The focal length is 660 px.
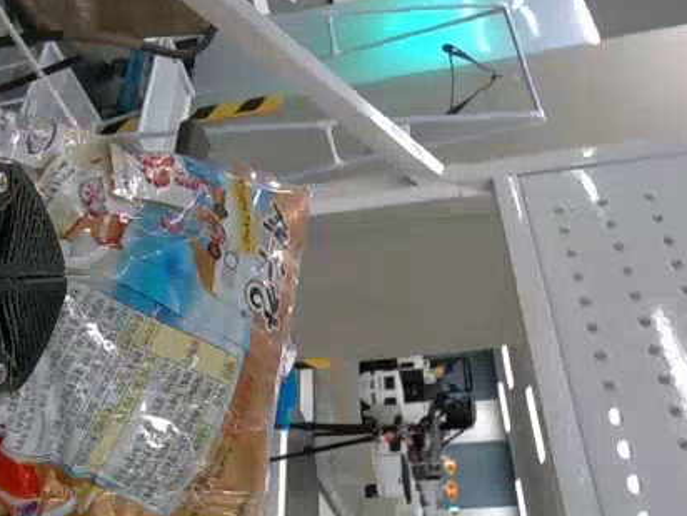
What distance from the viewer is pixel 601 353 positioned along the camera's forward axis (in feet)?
1.113

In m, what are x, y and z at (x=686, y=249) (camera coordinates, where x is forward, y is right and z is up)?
(0.365, 0.181, 0.004)

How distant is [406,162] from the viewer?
411mm

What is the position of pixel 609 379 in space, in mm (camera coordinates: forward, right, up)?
(330, 128, -60)

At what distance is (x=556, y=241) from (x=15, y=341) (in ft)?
1.014

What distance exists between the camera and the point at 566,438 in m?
0.316

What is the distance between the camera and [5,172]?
138mm

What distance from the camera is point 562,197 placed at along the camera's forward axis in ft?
1.313

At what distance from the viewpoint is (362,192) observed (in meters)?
0.430

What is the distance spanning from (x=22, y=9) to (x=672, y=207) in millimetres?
1563

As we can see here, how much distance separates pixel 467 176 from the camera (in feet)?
1.391

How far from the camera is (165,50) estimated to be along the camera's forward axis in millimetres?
1766

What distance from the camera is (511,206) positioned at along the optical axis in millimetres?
404

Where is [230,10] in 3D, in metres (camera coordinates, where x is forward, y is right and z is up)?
(0.322, -0.056, 0.122)
